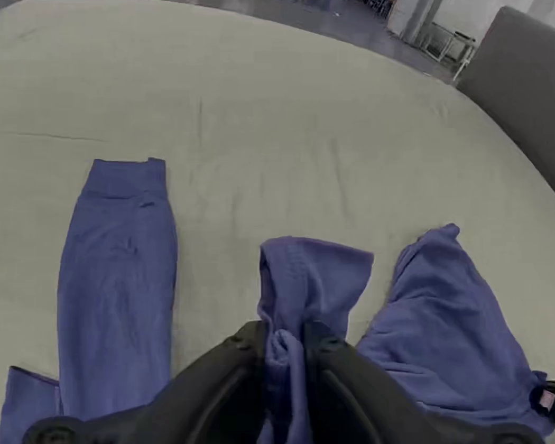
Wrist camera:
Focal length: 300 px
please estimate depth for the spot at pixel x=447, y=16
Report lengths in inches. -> Approximately 222.1 inches.
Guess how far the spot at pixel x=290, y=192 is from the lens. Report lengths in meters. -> Approximately 0.360 meters.
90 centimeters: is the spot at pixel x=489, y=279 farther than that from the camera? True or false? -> False.
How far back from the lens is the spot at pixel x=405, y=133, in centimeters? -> Approximately 58.6 centimeters.
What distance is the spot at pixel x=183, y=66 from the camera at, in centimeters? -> Approximately 50.6 centimeters.
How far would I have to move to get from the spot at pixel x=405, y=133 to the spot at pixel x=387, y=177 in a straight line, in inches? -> Approximately 8.2 inches.
